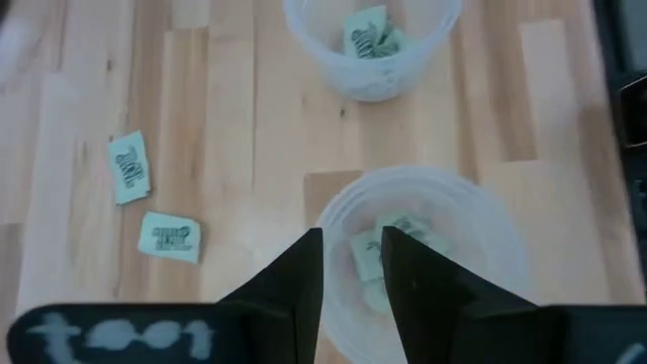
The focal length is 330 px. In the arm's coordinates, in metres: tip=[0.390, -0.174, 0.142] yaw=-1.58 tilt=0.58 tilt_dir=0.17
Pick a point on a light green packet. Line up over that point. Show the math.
Light green packet: at (126, 150)
Spot straight below the gripper: (362, 252)
Gap right in the image ~ -0.209 m
Gap up in the image ~ 0.091 m
Image right, in the arm's axes = (cos(yaw), sin(yaw)) = (cos(-1.58), sin(-1.58)) = (-0.009, -1.000)
Image up, in the arm's axes = (-sin(yaw), cos(yaw)) = (1.000, -0.009)
Move = gap right * image right + gap up * image up = -0.209 * (-0.009, -1.000) + 0.091 * (1.000, -0.009) = (0.093, 0.208) m
Target = tip + move = (0.390, -0.174) + (0.093, 0.208) = (0.483, 0.034) m
Distance to move = sqrt(0.093**2 + 0.208**2) = 0.228 m
Lined up before the move (within 0.02 m)? 0.228 >= 0.02, so no
